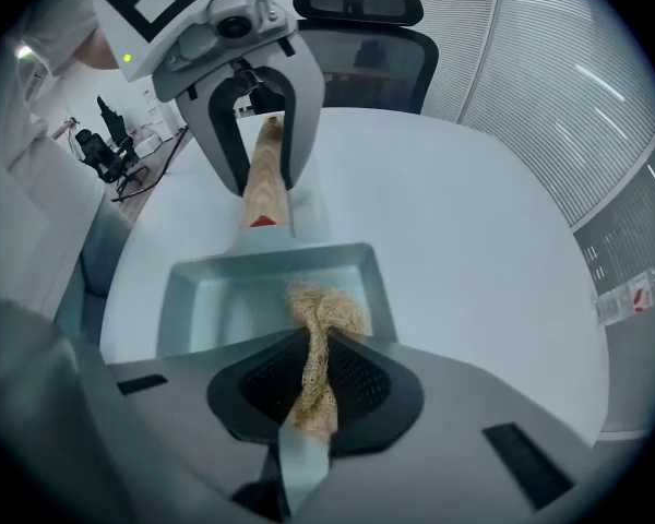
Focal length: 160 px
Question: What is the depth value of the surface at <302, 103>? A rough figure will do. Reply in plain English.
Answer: By my estimate, the surface at <302, 103> is 79 millimetres from the camera.

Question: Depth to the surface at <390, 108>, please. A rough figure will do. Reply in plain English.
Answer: The surface at <390, 108> sits 359 millimetres from the camera.

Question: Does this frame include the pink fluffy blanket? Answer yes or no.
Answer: No

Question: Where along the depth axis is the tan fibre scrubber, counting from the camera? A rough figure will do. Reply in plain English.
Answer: Measured from the camera, the tan fibre scrubber is 121 millimetres away.

